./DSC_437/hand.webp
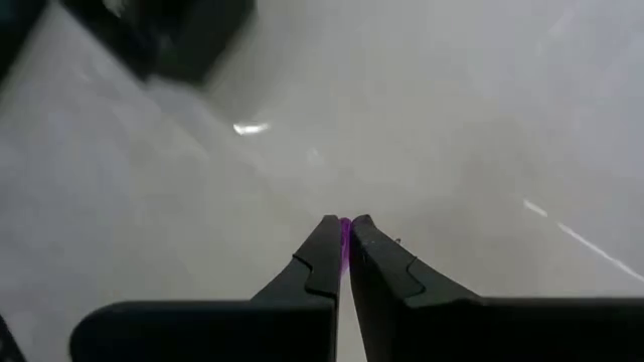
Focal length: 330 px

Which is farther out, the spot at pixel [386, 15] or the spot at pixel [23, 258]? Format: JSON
{"value": "spot at pixel [23, 258]"}

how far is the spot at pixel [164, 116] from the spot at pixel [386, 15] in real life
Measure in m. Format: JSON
{"value_m": 0.195}

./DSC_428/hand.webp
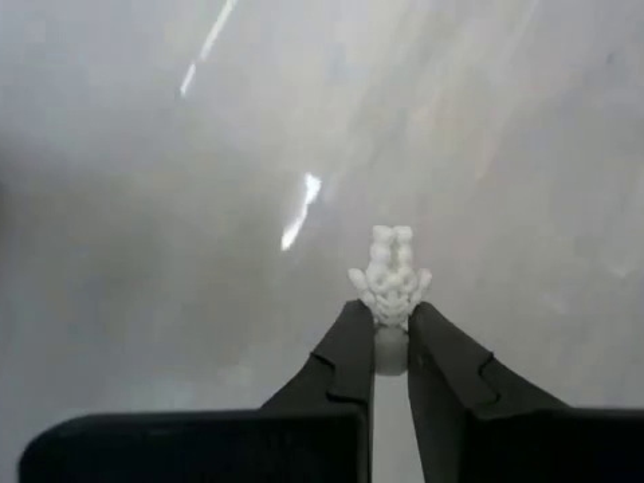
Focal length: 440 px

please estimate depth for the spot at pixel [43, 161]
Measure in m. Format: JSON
{"value_m": 0.133}

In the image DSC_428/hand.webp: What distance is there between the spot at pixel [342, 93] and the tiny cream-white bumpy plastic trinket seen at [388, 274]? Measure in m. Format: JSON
{"value_m": 0.077}

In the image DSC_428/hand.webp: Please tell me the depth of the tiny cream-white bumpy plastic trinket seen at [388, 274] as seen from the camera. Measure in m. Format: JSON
{"value_m": 0.101}

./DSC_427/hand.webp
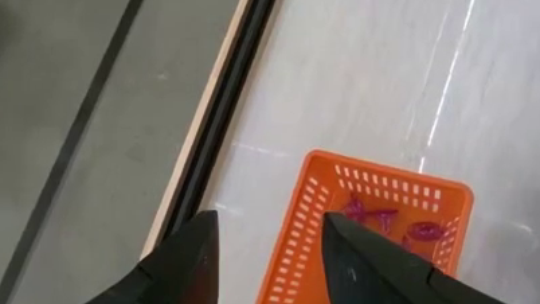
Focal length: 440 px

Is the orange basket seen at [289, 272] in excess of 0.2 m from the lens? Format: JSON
{"value": true}

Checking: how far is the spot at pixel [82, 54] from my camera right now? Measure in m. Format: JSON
{"value_m": 1.794}

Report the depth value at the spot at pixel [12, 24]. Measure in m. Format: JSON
{"value_m": 2.048}

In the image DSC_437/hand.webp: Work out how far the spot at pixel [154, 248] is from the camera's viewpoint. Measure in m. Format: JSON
{"value_m": 0.264}

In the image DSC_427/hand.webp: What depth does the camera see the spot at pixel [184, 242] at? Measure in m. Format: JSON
{"value_m": 0.085}

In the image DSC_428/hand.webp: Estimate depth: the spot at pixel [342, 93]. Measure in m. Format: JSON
{"value_m": 0.151}

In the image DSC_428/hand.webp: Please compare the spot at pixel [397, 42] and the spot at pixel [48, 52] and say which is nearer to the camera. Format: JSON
{"value": "spot at pixel [48, 52]"}

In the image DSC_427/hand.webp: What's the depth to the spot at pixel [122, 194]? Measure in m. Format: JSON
{"value_m": 1.483}

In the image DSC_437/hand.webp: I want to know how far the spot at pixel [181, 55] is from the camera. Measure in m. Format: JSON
{"value_m": 0.227}

